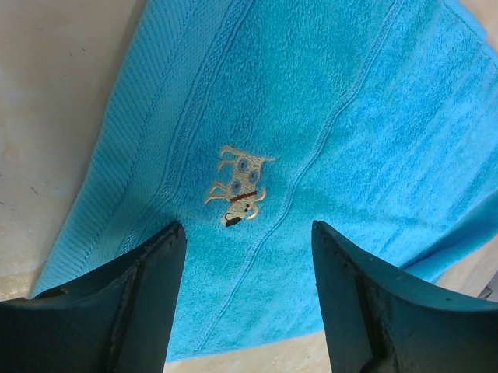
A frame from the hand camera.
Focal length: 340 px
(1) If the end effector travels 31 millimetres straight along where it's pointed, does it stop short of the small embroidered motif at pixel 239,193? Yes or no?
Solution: no
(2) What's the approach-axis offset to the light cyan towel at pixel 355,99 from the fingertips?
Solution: roughly 6.0 centimetres
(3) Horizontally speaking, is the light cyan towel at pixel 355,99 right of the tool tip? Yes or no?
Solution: yes
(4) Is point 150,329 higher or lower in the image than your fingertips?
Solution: lower
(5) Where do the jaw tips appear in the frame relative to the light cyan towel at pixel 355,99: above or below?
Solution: below
